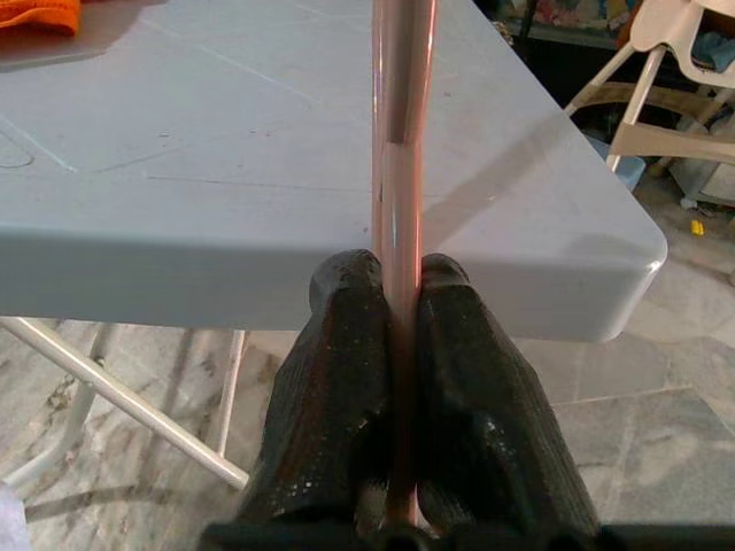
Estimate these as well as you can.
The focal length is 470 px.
In this image, the depth of the spot at pixel column 724, row 36 is roughly 1.09 metres.
As far as I can tell, the spot at pixel column 113, row 75 is 0.22 metres from the camera.
distance from the spot at pixel column 231, row 43 to the spot at pixel column 724, row 36 is roughly 1.29 metres
The distance of the spot at pixel column 632, row 405 from the spot at pixel column 113, row 75 is about 1.13 metres.
